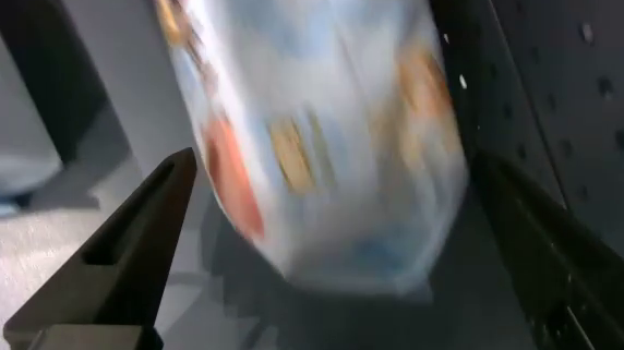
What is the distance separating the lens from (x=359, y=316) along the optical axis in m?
0.21

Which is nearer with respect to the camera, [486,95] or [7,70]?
[7,70]

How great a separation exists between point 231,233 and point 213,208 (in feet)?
0.05

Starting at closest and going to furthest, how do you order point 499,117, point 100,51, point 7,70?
1. point 7,70
2. point 100,51
3. point 499,117

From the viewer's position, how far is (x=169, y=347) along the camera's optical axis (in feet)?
0.57

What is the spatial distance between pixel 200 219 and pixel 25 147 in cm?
7.8

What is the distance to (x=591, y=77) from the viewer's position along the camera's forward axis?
0.592 ft

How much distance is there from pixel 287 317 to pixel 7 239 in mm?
135

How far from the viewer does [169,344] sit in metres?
0.17

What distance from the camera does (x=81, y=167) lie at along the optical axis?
0.17 meters

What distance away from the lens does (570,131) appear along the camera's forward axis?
0.19 meters

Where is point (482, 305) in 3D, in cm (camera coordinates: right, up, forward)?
(11.3, -8.7, 24.5)

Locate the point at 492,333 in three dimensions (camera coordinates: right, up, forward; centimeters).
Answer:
(12.1, -10.6, 24.7)

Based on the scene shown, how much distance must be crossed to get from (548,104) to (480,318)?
0.14 m

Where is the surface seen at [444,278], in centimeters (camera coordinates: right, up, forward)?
(8.4, -6.7, 23.4)

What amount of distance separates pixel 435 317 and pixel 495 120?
4.96 inches

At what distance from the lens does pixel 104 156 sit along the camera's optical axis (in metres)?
0.17

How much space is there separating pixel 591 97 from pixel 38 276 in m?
0.27

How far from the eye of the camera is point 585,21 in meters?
0.18

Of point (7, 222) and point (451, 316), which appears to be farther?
point (451, 316)

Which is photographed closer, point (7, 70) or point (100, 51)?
point (7, 70)

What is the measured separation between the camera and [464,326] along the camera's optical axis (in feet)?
0.78

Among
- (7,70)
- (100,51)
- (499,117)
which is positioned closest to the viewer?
(7,70)
